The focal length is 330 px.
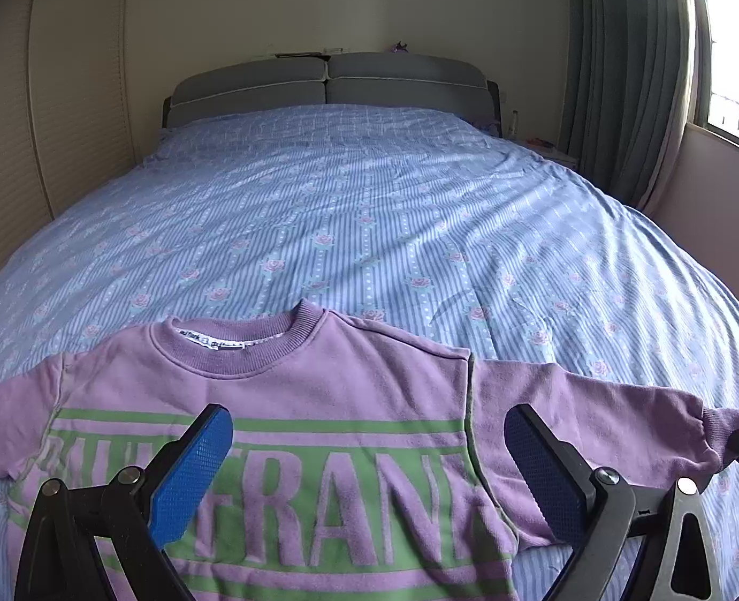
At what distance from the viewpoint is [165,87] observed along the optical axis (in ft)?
4.861

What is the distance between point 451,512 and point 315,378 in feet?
0.425

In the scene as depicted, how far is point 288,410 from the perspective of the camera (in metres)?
0.210

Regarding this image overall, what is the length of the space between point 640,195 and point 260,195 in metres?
1.652

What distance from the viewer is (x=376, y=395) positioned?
22.9 cm

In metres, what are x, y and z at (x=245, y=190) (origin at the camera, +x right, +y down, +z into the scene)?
(-0.226, -0.202, 0.550)

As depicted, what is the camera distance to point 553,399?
0.736 ft

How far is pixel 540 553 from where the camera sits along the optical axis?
0.138 metres

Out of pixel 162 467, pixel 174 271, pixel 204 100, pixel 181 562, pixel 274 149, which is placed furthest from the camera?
pixel 204 100

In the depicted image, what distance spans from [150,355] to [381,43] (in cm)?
204.4

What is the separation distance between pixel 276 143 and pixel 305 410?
0.979 meters

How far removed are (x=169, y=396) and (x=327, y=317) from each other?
0.143m

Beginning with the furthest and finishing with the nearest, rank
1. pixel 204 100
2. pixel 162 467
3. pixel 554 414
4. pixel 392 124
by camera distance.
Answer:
pixel 204 100 > pixel 392 124 > pixel 554 414 > pixel 162 467

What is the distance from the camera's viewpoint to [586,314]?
0.299 meters

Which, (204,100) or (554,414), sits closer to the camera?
(554,414)

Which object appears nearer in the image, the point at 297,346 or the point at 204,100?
the point at 297,346

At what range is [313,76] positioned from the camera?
4.668 feet

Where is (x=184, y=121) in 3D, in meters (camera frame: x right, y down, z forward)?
(-0.982, -0.967, 1.371)

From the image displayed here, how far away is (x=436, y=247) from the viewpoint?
383 mm

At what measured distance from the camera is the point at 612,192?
1357mm

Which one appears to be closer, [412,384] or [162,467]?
[162,467]

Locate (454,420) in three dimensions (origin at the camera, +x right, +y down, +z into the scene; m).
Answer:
(0.058, 0.082, 0.211)

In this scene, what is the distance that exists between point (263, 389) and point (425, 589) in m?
0.169
